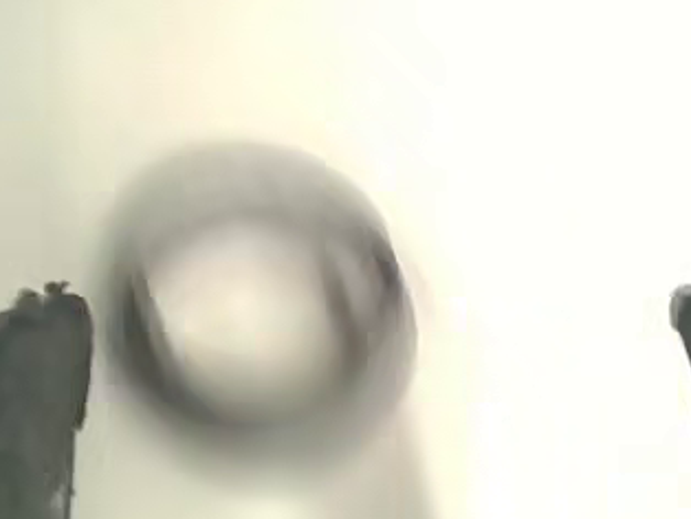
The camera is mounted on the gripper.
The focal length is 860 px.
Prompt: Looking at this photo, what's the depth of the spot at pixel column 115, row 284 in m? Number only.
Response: 0.157

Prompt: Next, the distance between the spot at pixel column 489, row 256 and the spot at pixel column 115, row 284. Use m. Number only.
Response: 0.074

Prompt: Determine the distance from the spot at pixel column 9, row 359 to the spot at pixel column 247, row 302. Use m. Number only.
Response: 0.082

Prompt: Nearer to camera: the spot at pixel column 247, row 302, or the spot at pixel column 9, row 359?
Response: spot at pixel column 9, row 359

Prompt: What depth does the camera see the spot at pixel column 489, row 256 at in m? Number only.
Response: 0.175

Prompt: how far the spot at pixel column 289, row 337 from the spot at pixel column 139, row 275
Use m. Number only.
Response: 0.030

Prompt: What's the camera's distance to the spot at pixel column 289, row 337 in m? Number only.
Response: 0.155

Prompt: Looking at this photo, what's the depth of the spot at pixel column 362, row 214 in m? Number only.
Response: 0.175

